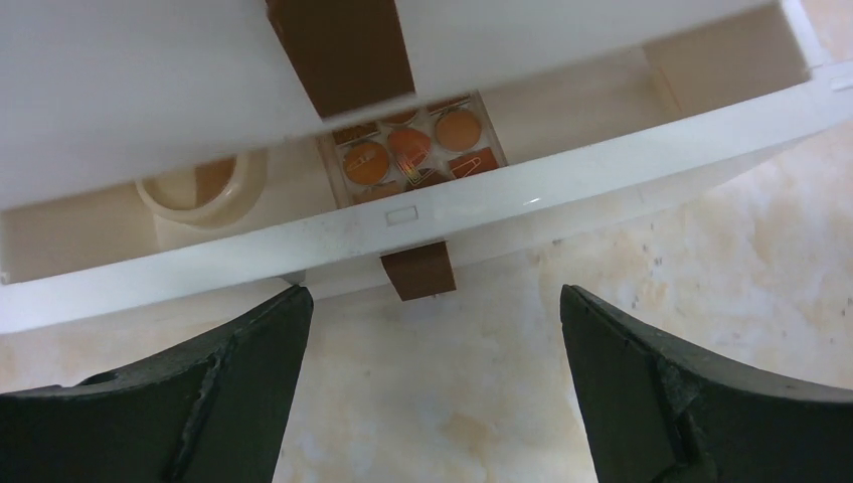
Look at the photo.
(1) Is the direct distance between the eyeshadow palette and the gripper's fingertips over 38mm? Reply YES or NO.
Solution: YES.
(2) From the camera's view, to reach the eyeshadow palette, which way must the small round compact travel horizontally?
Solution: Right.
